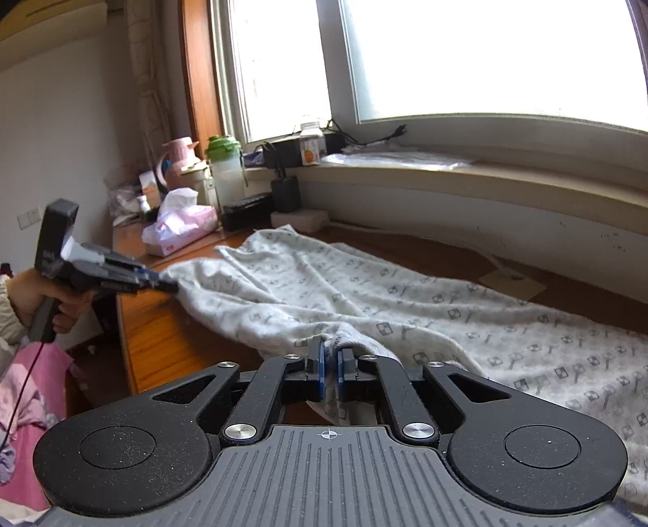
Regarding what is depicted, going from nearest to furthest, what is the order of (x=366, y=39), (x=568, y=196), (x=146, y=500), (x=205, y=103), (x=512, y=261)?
(x=146, y=500) < (x=568, y=196) < (x=512, y=261) < (x=366, y=39) < (x=205, y=103)

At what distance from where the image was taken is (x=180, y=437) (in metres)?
0.050

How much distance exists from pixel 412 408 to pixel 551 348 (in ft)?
0.624

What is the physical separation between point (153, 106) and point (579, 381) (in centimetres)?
167.9

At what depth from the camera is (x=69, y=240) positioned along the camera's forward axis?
24.9 cm

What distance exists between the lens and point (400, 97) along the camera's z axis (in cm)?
48.7

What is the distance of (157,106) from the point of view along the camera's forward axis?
1.159 m

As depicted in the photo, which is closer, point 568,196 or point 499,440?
point 499,440

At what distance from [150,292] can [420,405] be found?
1.382 ft

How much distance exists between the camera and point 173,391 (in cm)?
6.9

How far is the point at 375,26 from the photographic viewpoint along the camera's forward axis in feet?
1.459

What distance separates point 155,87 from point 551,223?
1.625m

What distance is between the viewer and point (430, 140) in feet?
1.448

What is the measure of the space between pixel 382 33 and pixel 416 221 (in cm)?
37.8

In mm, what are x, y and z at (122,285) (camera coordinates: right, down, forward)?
(-216, 17, 265)

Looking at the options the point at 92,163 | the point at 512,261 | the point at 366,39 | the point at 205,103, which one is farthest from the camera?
the point at 92,163

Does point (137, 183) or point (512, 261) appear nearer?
point (512, 261)

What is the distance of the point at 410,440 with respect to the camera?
0.054 metres

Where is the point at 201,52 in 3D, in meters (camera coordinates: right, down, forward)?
(-0.503, -0.852, 0.899)

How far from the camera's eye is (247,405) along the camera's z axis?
0.216 ft

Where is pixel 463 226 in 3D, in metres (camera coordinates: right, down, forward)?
(0.172, -0.055, 0.363)

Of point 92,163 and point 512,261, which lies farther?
point 92,163

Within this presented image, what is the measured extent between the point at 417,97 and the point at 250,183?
43.3cm
